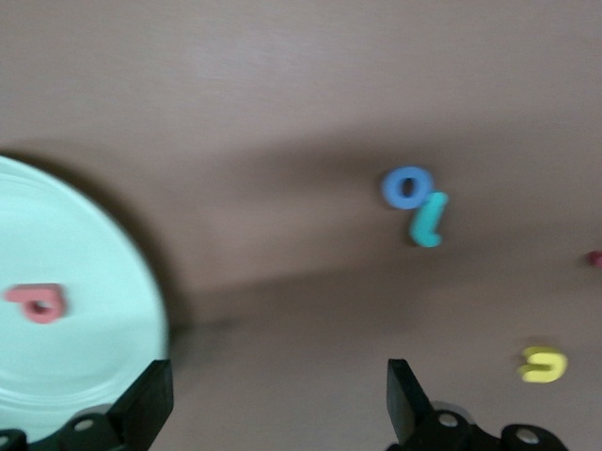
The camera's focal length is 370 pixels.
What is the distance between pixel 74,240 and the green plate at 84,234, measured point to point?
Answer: 0.008 metres
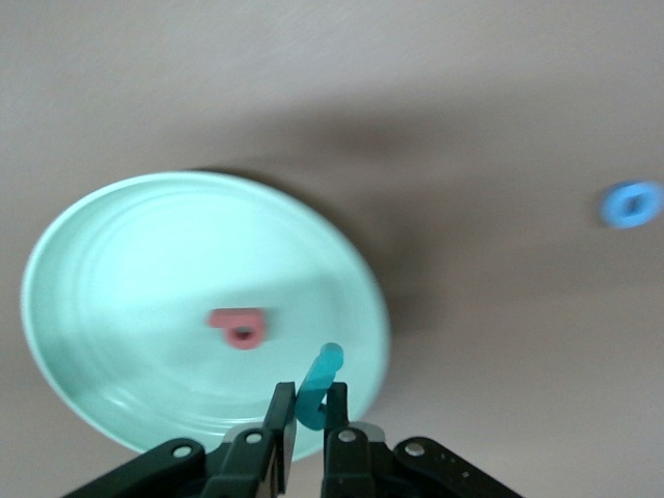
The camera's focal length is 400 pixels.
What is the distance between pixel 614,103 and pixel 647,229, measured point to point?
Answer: 0.076 metres
